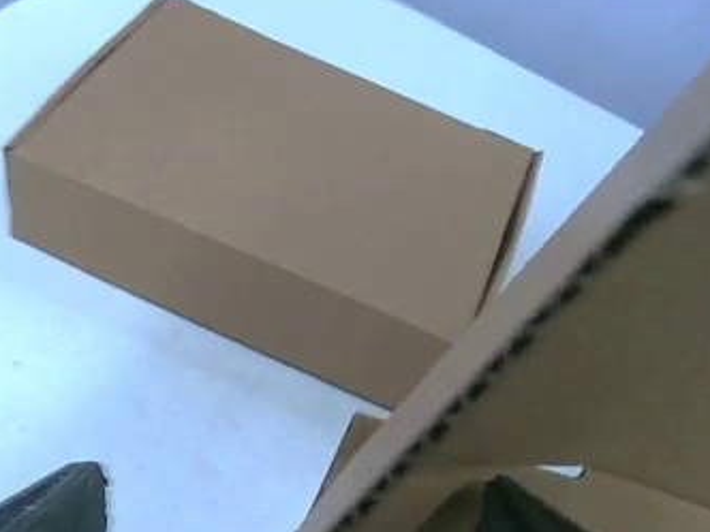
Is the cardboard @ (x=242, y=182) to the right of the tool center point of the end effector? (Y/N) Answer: N
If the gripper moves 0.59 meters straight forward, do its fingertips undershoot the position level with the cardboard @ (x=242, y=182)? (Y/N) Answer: N
